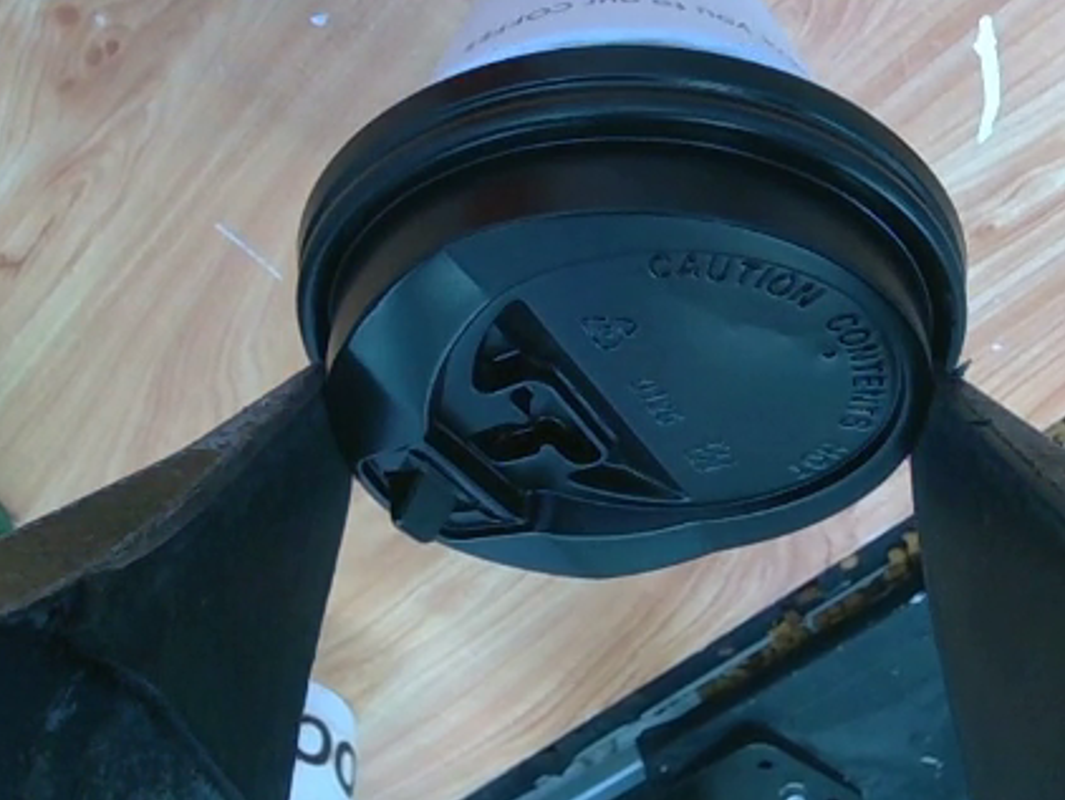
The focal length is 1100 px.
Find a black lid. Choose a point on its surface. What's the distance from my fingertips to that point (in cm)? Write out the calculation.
Where the fingertips would meet: pixel (635, 383), depth ~ 14.9 cm
Black lid: pixel (637, 271), depth ~ 11.8 cm
Forward = object depth - fingertip depth = 11.8 - 14.9 = -3.1 cm
Right of the fingertips ~ 0.1 cm
Down from the fingertips ~ -1.6 cm
Distance = sqrt(forward**2 + right**2 + down**2) = sqrt((-3.1)**2 + 0.1**2 + (-1.6)**2) = 3.5 cm
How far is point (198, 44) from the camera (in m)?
0.258
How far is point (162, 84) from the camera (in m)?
0.264
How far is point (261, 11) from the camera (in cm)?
25.4
